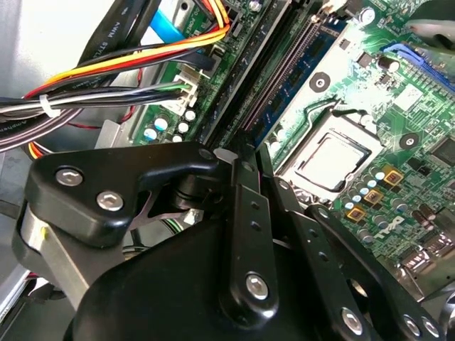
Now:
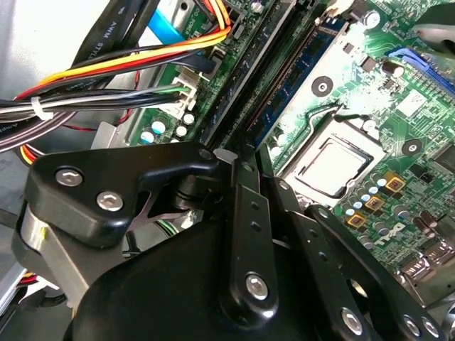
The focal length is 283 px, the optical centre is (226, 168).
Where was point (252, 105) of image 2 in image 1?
[252, 101]
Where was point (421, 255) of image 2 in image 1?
[421, 248]
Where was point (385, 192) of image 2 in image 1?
[384, 186]
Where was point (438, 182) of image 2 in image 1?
[435, 175]
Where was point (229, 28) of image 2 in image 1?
[228, 27]
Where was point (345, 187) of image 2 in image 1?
[344, 181]
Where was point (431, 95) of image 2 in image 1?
[427, 89]
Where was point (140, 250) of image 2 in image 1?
[144, 246]
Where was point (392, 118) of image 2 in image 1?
[389, 113]
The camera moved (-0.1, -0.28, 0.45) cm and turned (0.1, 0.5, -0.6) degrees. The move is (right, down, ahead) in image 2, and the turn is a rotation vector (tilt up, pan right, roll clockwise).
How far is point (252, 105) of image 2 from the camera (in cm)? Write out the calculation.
Match in image 1: (252, 101)
Lens distortion: small
Without the rotation = (252, 101) rotated by (-0.1, -0.5, 0.6) degrees = (250, 102)
Shift in y = 102 - 105 = -3 px, too small to triangulate
Estimated depth: about 15.9 cm
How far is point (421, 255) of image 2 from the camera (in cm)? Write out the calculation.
Match in image 1: (421, 248)
Lens distortion: small
Without the rotation = (421, 248) rotated by (-0.1, -0.5, 0.6) degrees = (417, 250)
Shift in y = 250 - 255 = -5 px, too small to triangulate
Estimated depth: about 22.5 cm
